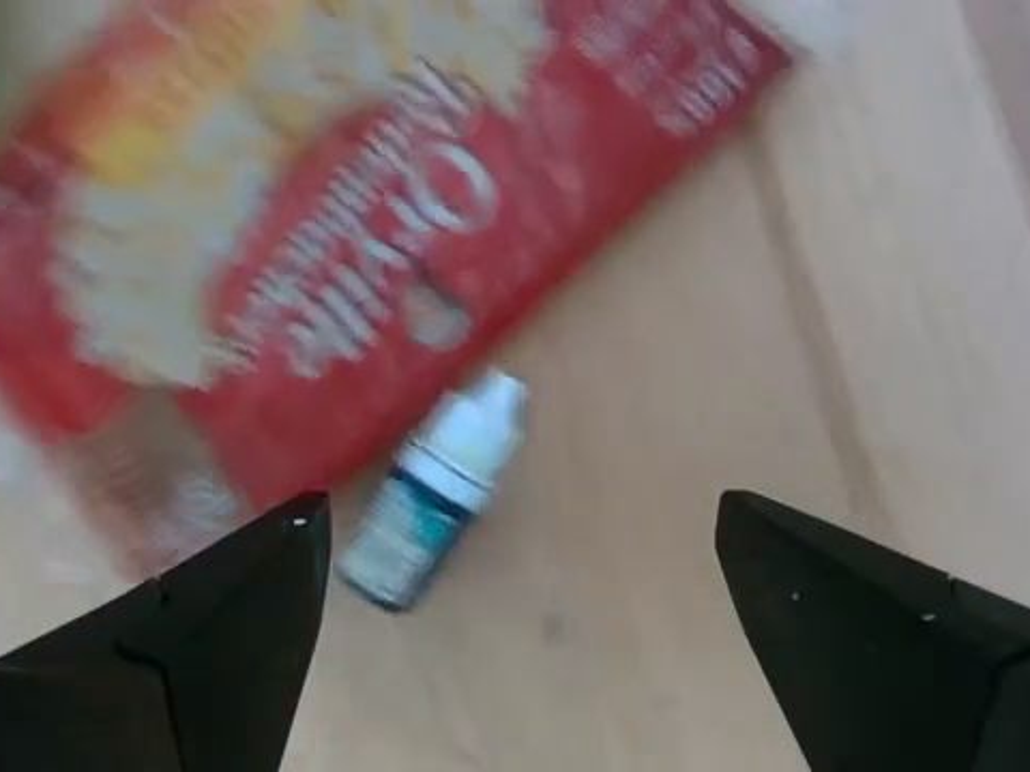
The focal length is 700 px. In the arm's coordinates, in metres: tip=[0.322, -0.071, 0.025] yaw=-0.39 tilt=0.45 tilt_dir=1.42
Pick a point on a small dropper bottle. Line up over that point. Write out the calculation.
Small dropper bottle: at (434, 492)
Where the gripper would land: (526, 501)
Gap right in the image ≈ -0.016 m
Gap up in the image ≈ 0.003 m
Image right, in the arm's axes = (cos(yaw), sin(yaw)) = (cos(-0.39), sin(-0.39)) = (0.925, -0.380)
Image up, in the arm's axes = (-sin(yaw), cos(yaw)) = (0.380, 0.925)
Move = gap right × image right + gap up × image up = -0.016 × (0.925, -0.380) + 0.003 × (0.380, 0.925) = (-0.014, 0.009) m
New position = tip + move = (0.322, -0.071) + (-0.014, 0.009) = (0.308, -0.062) m
Distance to move = √((-0.014)² + 0.009²) = 0.017 m
Lined up before moving (within 0.02 m)? 0.017 < 0.02, so yes
